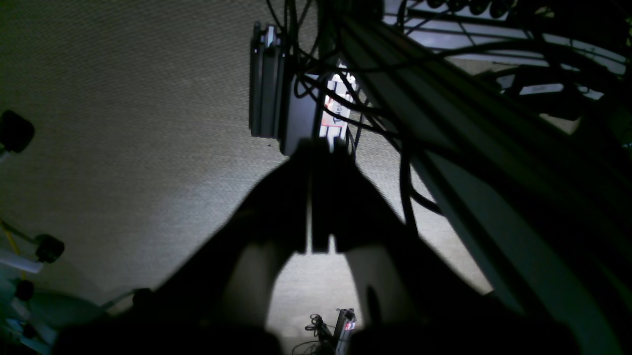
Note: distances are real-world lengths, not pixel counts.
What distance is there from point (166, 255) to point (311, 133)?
0.677 metres

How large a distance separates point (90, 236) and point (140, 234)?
146mm

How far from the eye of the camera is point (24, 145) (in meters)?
0.611

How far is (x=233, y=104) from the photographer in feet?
1.954

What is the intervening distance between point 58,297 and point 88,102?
0.887 meters

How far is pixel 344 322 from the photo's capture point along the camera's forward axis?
1.335 m

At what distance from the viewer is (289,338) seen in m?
1.382

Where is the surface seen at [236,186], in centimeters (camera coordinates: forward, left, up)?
(73.9, 23.3, -1.6)

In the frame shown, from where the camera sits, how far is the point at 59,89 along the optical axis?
1.800ft

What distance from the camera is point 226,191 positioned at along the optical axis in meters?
0.746

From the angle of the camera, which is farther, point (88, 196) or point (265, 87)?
point (88, 196)

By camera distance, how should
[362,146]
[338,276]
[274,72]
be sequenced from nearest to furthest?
[274,72]
[362,146]
[338,276]

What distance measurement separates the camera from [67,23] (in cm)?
48.0

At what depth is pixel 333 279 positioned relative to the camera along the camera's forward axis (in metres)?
1.082

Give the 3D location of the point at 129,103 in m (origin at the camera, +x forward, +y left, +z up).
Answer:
(0.577, 0.415, 0.166)

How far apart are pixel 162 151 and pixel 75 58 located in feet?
0.774

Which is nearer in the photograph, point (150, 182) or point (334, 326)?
point (150, 182)

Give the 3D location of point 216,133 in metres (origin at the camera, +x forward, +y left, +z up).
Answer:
(0.635, 0.248, 0.112)

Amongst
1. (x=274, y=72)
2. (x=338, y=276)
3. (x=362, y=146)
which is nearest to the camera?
(x=274, y=72)

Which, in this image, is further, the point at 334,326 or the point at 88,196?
the point at 334,326

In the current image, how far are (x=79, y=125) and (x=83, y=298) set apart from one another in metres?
0.776

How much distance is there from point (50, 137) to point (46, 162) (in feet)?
0.274

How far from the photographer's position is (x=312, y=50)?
1.648 ft
